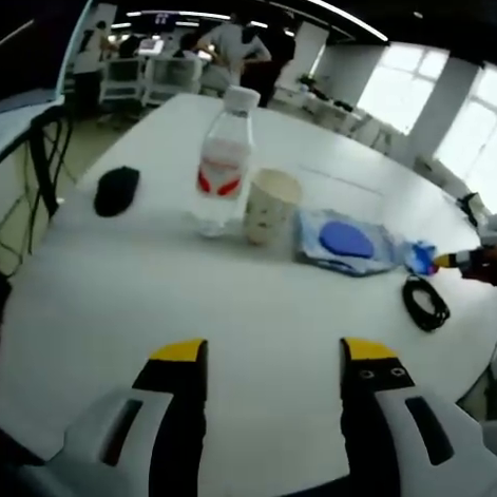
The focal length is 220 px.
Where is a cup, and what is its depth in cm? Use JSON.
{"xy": [274, 195], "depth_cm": 23.5}
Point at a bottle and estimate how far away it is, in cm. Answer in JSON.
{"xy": [228, 146], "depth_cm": 19.6}
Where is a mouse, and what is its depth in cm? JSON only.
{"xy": [115, 193], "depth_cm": 24.1}
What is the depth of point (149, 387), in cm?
6.3
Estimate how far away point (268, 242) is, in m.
0.293
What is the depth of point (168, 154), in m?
0.381
